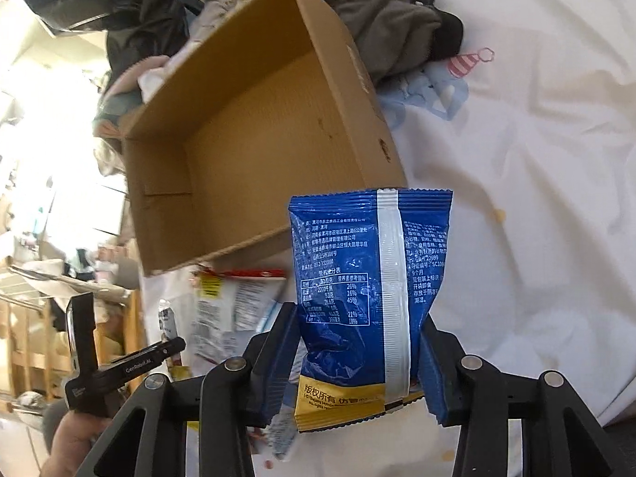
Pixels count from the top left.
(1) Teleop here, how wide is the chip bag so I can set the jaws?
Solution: about 51 millimetres
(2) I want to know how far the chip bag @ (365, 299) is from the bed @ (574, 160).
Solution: about 178 millimetres
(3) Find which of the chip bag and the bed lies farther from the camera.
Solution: the bed
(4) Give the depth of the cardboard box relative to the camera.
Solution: about 287 millimetres
